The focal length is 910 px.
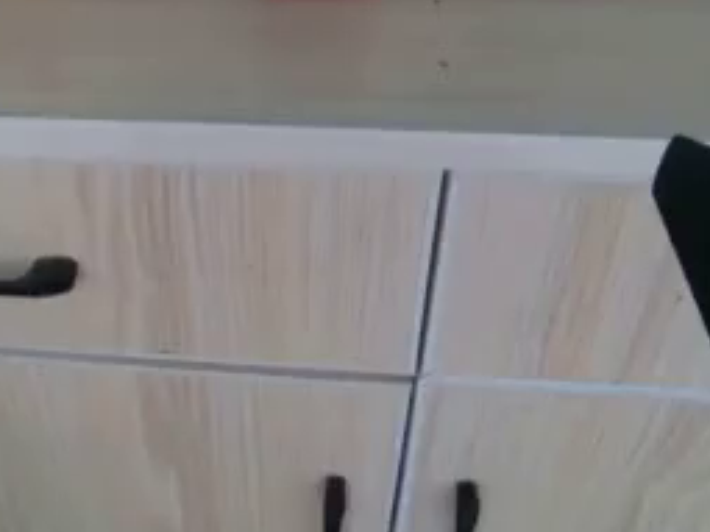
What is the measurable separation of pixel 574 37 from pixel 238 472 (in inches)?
11.96

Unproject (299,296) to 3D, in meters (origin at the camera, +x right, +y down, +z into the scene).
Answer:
(-0.027, 0.014, 0.418)

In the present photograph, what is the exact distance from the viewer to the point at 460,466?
52.6cm

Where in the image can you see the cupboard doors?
[374, 516]

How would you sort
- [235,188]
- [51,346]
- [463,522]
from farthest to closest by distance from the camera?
[463,522], [51,346], [235,188]

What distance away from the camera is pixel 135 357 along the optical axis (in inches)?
17.94

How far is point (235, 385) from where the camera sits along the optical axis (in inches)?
18.51

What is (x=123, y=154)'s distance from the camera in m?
0.358

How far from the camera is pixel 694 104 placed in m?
0.382

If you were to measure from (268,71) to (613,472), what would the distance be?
30.2cm

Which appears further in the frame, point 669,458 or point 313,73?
point 669,458

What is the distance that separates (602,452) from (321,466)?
0.153m

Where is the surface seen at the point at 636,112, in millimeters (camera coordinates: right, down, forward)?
(111, -62, 379)

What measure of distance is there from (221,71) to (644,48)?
0.185 meters

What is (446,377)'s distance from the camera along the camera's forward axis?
0.466 meters

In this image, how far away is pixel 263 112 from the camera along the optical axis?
0.372 m

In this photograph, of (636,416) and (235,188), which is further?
(636,416)

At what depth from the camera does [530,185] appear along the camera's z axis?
371 mm
